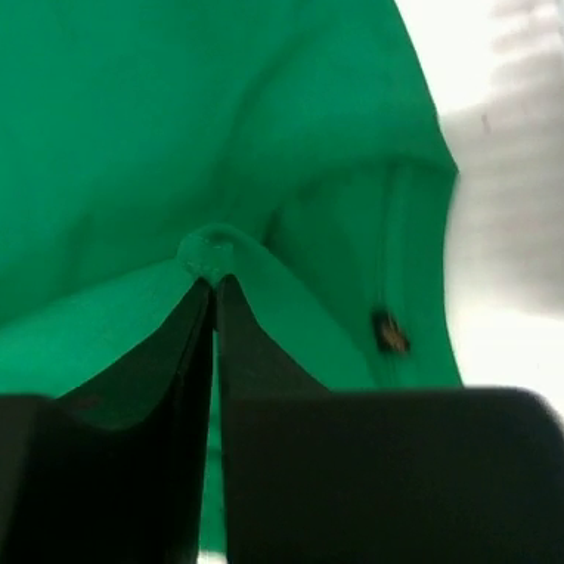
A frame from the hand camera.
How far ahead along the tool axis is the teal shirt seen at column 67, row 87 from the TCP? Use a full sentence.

The forward offset of the teal shirt seen at column 67, row 87 from the gripper's fingertips along the gripper's pointing direction is 12.8cm.

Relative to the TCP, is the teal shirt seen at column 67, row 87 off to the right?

No.

